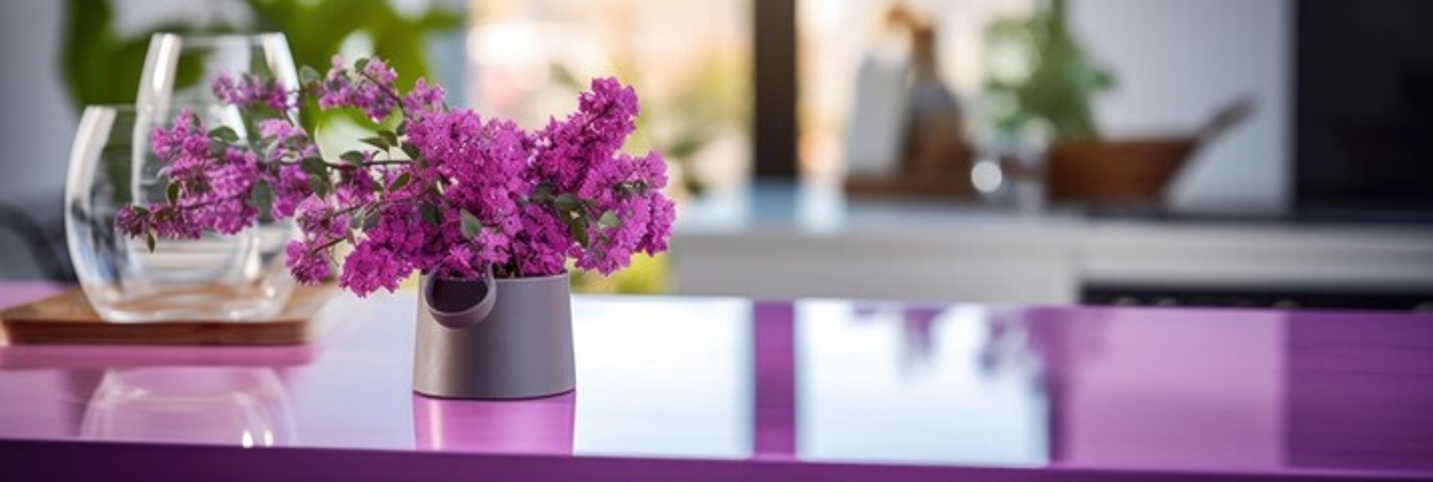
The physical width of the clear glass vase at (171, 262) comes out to 0.17 m.
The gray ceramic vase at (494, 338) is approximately 0.10 m in width.
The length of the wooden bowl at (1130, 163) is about 0.29 m.
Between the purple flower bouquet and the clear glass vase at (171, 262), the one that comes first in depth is the purple flower bouquet.
